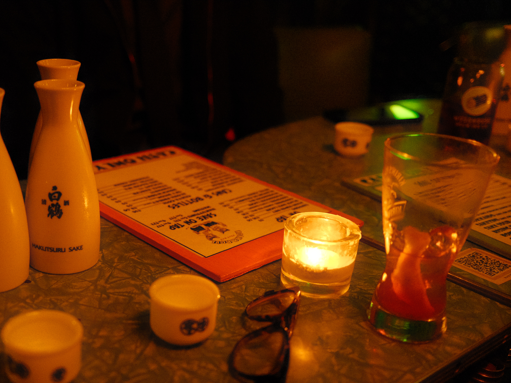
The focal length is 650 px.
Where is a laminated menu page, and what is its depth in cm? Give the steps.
Location: (198, 209)
Opposite edges: (95, 180), (360, 225)
Span in pixels = √((360 - 95)² + (225 - 180)²) = 269 px
Real span ≈ 25.6 cm
Depth = focal length × real span / span in pixels = 650 × 25.6 / 269 = 61.9 cm
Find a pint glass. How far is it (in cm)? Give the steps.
Location: (424, 228)
Opposite edges: (401, 338), (444, 137)
Span in pixels = √((444 - 401)² + (338 - 137)²) = 206 px
Real span ≈ 14.4 cm
Depth = focal length × real span / span in pixels = 650 × 14.4 / 206 = 45.4 cm
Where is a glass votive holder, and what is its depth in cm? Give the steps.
Location: (319, 253)
Opposite edges: (313, 297), (323, 213)
Span in pixels = √((323 - 313)² + (297 - 213)²) = 85 px
Real span ≈ 6.4 cm
Depth = focal length × real span / span in pixels = 650 × 6.4 / 85 = 48.9 cm
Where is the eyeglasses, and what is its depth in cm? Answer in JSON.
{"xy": [265, 342], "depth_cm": 44.7}
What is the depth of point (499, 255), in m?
0.564
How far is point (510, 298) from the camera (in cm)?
49.9
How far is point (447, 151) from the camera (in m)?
0.489
